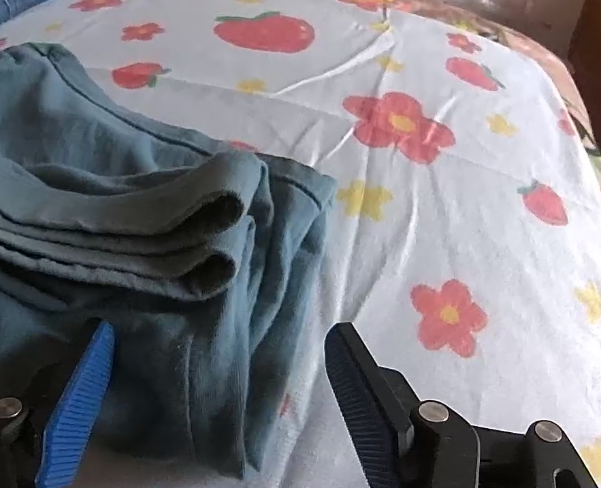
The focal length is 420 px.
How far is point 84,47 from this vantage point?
255 mm

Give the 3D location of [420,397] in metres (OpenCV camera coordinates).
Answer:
(0.044, 0.054, 0.139)

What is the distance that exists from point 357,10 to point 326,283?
30.1 cm

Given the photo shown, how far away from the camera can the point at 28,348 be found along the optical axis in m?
0.104

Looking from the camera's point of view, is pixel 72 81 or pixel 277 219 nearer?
pixel 277 219

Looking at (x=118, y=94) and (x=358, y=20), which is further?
(x=358, y=20)

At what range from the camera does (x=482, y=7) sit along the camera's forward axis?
1649mm

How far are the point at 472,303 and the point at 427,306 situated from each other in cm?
2.2

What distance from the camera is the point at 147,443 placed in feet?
0.352

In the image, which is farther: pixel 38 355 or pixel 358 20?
pixel 358 20

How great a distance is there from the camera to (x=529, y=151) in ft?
0.802

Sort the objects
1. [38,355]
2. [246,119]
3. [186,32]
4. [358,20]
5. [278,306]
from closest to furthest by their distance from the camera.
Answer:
[38,355] < [278,306] < [246,119] < [186,32] < [358,20]

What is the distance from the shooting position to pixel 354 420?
0.315ft

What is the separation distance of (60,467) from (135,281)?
0.198 ft

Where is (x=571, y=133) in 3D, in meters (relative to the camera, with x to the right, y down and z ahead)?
(0.220, -0.080, 0.274)

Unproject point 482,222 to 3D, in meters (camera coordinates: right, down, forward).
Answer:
(0.092, -0.009, 0.197)

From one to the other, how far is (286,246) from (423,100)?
17.0 cm

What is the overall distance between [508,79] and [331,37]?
0.518 feet

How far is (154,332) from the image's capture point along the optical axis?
110mm

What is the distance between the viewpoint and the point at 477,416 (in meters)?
0.136

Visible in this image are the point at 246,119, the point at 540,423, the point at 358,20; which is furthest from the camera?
the point at 358,20

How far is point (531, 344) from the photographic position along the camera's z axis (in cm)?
15.7

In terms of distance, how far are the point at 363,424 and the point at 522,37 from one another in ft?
5.024
